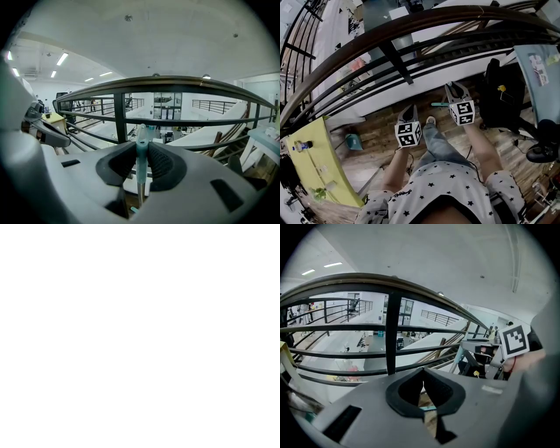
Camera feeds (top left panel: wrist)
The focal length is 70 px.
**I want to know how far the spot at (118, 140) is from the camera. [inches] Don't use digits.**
Seventeen inches.

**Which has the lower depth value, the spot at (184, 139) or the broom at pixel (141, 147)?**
The broom at pixel (141, 147).

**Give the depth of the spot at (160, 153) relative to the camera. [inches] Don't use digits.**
Three inches.

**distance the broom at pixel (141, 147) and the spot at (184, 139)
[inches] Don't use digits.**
Eighty-six inches.

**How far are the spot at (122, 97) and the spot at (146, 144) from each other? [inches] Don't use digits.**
Thirteen inches.

